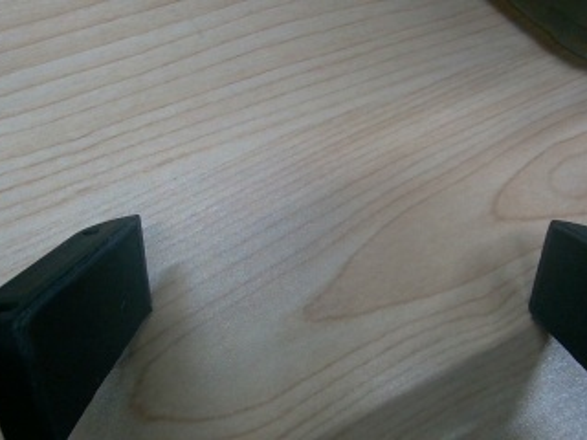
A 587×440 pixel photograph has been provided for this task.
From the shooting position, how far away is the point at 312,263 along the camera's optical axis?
10.1cm

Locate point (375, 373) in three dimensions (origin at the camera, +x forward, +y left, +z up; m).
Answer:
(0.090, -0.019, -0.035)

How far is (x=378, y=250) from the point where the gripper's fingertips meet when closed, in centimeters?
1.4

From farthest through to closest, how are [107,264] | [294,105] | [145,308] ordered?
[294,105]
[145,308]
[107,264]

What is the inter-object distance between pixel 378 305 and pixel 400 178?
3.6cm

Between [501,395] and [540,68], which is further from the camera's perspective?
[540,68]

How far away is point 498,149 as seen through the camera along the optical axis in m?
0.114

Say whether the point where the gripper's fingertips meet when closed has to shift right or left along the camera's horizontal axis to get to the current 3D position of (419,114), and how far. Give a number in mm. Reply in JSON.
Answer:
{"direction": "right", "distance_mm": 25}

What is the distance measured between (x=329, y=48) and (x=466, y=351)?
0.100 meters

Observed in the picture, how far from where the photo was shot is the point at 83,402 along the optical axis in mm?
67

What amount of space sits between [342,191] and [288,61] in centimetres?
5.0

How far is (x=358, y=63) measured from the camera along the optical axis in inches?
5.05

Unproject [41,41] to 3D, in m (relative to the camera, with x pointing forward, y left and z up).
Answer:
(0.134, 0.085, 0.060)

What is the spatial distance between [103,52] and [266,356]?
0.112 m

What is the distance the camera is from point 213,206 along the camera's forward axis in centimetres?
10.8

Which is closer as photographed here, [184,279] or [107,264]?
[107,264]

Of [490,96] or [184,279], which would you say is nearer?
[184,279]

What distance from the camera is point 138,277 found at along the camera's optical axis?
0.082 metres

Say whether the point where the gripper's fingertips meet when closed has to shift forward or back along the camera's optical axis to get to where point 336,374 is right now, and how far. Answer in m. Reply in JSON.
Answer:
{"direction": "back", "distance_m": 0.022}

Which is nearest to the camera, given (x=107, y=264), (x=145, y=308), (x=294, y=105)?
(x=107, y=264)

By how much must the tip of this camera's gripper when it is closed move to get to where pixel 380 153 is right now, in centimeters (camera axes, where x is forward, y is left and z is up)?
(0.2, -1.2, 2.6)

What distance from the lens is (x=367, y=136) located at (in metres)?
0.117

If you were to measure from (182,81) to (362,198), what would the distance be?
0.224 feet

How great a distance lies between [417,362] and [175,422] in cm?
5.6

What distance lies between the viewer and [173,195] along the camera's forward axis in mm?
110

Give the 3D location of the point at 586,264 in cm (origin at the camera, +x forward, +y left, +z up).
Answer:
(7.0, -5.3, -0.8)

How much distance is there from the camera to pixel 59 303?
6.1cm
